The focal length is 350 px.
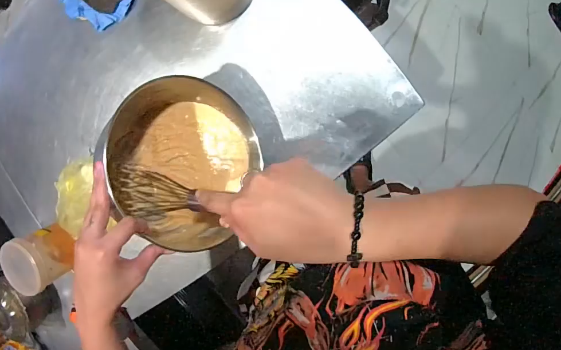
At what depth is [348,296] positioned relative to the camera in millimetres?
339

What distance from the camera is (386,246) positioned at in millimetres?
254

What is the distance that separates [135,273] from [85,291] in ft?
0.184

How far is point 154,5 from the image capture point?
0.485 m

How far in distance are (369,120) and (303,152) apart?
110mm

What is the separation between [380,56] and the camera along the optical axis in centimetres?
48.6

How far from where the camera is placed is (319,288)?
0.375 meters

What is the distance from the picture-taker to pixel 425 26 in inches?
46.19

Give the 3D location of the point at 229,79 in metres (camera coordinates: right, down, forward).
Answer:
(-0.074, -0.145, 0.518)

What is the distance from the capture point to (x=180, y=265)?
0.565m

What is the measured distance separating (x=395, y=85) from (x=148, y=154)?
379mm

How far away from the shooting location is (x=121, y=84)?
50.8 cm

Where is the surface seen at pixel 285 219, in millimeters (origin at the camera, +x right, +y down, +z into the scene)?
(4, 33, 263)

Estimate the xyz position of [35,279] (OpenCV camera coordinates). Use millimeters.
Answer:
(-385, 177, 448)

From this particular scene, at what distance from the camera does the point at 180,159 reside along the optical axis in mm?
476

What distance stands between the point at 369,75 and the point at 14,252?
0.631 metres
